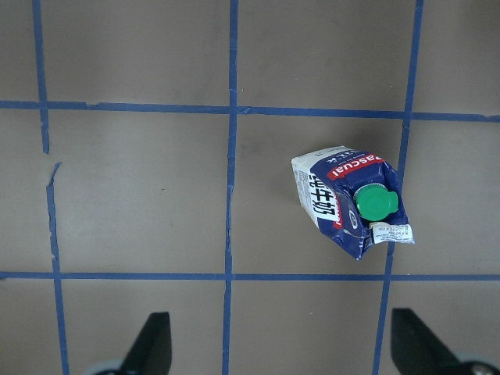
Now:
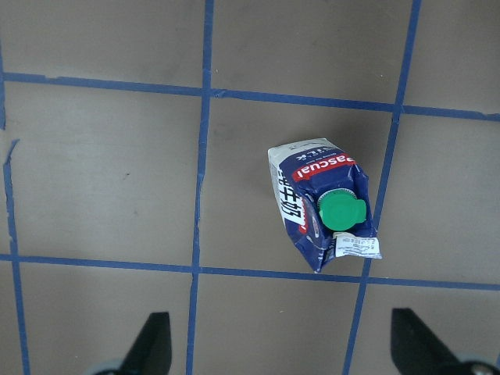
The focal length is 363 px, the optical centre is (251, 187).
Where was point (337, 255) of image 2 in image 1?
[376, 242]
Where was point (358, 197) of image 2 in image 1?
[389, 190]
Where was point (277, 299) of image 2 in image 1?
[306, 301]
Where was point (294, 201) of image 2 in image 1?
[328, 201]
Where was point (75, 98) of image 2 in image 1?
[113, 122]
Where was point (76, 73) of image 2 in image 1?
[114, 99]
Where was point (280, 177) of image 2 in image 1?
[312, 180]
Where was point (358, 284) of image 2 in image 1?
[382, 282]
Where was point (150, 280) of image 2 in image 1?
[185, 290]
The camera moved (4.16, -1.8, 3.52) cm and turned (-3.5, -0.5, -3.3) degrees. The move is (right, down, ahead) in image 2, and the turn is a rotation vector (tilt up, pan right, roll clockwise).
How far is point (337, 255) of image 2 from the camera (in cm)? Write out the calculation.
Same point in image 1: (376, 242)
Lens distortion: small
Without the rotation = (376, 242) rotated by (3.5, 0.5, 3.3) degrees = (376, 227)
Shift in x = 376 - 337 = 39 px
Pixels from centre = 376 - 251 = 125 px
Depth = (focal length × move right - pixels from centre × move ahead) / shift = (363 × 4.16 - 125 × 3.52) / 39 = (1510.08 - 440) / 39 = 1070.08 / 39 = 27.4 cm
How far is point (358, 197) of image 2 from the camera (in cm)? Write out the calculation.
Same point in image 1: (389, 190)
Lens distortion: small
Without the rotation = (389, 190) rotated by (3.5, 0.5, 3.3) degrees = (393, 176)
Shift in x = 393 - 358 = 35 px
Pixels from centre = 393 - 251 = 142 px
Depth = (focal length × move right - pixels from centre × move ahead) / shift = (363 × 4.16 - 142 × 3.52) / 35 = (1510.08 - 499.84) / 35 = 1010.24 / 35 = 28.9 cm
